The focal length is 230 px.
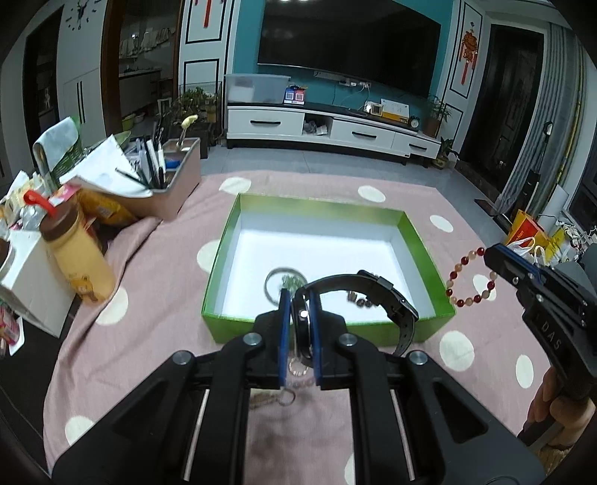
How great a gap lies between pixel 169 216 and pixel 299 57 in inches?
73.38

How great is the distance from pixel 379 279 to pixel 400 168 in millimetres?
2155

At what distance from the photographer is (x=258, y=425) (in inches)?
6.64

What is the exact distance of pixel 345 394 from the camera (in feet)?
0.672

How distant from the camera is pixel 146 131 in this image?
2.112 metres

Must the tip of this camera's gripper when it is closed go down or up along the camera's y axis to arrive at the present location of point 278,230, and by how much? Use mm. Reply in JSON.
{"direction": "up", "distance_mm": 45}

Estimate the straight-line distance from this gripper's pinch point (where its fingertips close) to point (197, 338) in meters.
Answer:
0.178

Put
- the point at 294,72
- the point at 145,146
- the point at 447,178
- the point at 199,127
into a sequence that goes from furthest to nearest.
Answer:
the point at 447,178 > the point at 294,72 > the point at 199,127 > the point at 145,146

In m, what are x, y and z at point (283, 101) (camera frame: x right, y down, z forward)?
(-0.117, -1.066, 1.589)

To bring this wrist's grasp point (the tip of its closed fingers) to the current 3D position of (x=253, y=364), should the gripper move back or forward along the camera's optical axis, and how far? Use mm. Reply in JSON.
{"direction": "back", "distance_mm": 61}

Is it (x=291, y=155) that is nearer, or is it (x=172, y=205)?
(x=172, y=205)

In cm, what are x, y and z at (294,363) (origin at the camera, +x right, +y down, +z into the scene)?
(-0.4, 14.2, 22.8)

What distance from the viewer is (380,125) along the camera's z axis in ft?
5.690

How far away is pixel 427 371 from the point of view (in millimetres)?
56

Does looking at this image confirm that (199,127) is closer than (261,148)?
Yes

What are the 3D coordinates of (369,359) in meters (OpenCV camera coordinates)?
(0.024, 0.042, 0.067)

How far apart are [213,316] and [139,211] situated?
0.291m

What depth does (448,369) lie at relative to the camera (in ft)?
0.736

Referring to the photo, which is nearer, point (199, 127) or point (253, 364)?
point (253, 364)

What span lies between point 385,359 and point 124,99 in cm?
331.7

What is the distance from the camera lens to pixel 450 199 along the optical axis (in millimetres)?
1672

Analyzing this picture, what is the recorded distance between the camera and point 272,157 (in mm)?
1700

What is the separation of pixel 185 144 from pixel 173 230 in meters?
0.196

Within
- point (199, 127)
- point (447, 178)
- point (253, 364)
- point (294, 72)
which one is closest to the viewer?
point (253, 364)

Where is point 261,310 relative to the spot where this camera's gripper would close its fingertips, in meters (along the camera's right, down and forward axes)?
(-0.046, 0.058, 0.144)

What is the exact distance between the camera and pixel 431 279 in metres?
0.269

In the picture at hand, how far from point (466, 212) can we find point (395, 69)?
1453 millimetres
